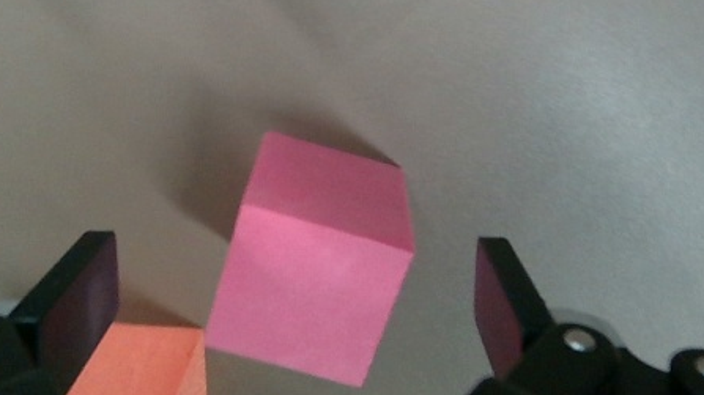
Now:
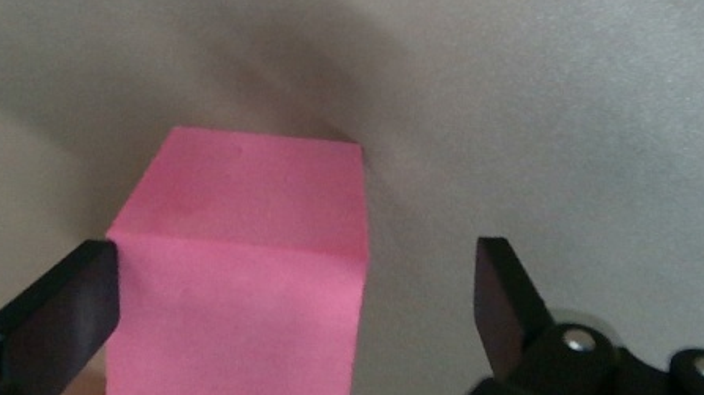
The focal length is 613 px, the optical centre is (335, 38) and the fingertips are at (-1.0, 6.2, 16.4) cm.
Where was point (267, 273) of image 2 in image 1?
[343, 251]
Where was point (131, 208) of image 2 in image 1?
[254, 189]
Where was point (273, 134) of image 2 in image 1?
[340, 150]
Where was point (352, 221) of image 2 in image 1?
[401, 222]
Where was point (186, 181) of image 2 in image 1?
[286, 177]
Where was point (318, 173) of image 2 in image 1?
[375, 185]
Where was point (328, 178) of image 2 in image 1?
[382, 191]
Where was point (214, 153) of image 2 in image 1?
[301, 157]
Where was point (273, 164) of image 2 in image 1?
[343, 172]
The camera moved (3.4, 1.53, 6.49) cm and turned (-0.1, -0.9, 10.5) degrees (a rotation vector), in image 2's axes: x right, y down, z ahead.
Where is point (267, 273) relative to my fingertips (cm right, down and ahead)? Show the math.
In image 1: (343, 251)
Lens distortion: small
Corrected for the turn = (343, 251) rotated by (0.1, 0.9, -10.5) degrees = (391, 244)
Shift in x = 391 - 267 = 124 px
Pixels from centre = 391 - 335 = 56 px
Depth = (focal length * move right - pixels from centre * move ahead) / shift = (613 * 3.4 - 56 * 6.49) / 124 = (2084.2 - 363.44) / 124 = 1720.76 / 124 = 13.9 cm
Right of the camera = (x - centre x) * depth / focal length = (267 - 335) * 13.9 / 613 = -1.5 cm
Down from the camera = (y - centre y) * depth / focal length = (273 - 38) * 13.9 / 613 = 5.3 cm
Offset = (right, down, depth) - fingertips = (-1.5, 5.3, 13.9) - (-1.0, 6.2, 16.4) = (-0.5, -0.9, -2.5) cm
Is that point where the fingertips would close? maybe
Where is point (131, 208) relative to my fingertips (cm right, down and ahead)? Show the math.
In image 1: (254, 189)
Lens distortion: small
Corrected for the turn = (254, 189) rotated by (0.1, 0.9, -10.5) degrees = (292, 199)
Shift in x = 292 - 131 = 161 px
Pixels from centre = 292 - 335 = -43 px
Depth = (focal length * move right - pixels from centre * move ahead) / shift = (613 * 3.4 - (-43) * 6.49) / 161 = (2084.2 - (-279.07)) / 161 = 2363.27 / 161 = 14.7 cm
Right of the camera = (x - centre x) * depth / focal length = (131 - 335) * 14.7 / 613 = -4.9 cm
Down from the camera = (y - centre y) * depth / focal length = (208 - 38) * 14.7 / 613 = 4.1 cm
Offset = (right, down, depth) - fingertips = (-4.9, 4.1, 14.7) - (-1.0, 6.2, 16.4) = (-3.9, -2.1, -1.7) cm
Is that point where the fingertips would close? no
